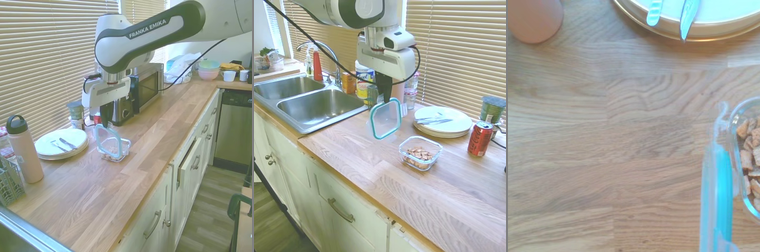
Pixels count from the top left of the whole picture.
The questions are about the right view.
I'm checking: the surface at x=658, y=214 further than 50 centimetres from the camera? No.
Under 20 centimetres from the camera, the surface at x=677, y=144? No.
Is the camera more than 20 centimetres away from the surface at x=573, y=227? Yes.
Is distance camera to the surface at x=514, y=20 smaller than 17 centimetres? No.
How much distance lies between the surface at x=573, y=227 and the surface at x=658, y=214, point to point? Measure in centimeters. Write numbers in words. Ten centimetres.
